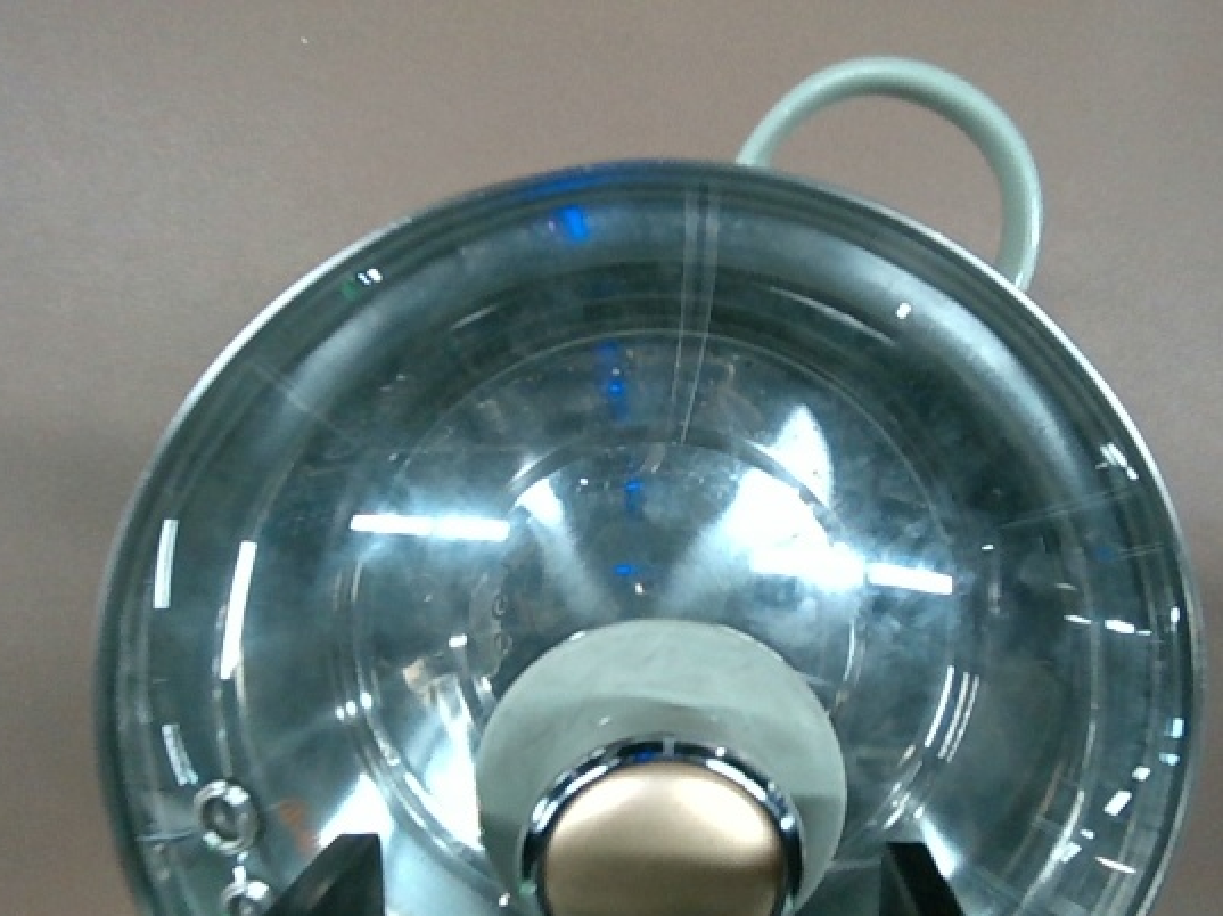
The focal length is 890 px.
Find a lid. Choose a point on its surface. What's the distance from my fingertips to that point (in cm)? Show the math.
Where the fingertips would meet: at (632, 890), depth ≈ 16.4 cm
Lid: at (586, 399), depth ≈ 21.3 cm
Forward = object depth − fingertip depth = 21.3 − 16.4 = 4.9 cm
Right of the fingertips ≈ -1.4 cm
Down from the fingertips ≈ -10.0 cm
Straight-line distance = √(forward² + right² + down²) = √(4.9² + (-1.4)² + (-10.0)²) = 11.2 cm
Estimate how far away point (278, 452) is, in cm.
19.1
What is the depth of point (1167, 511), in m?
0.185
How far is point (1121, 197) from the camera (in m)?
0.310
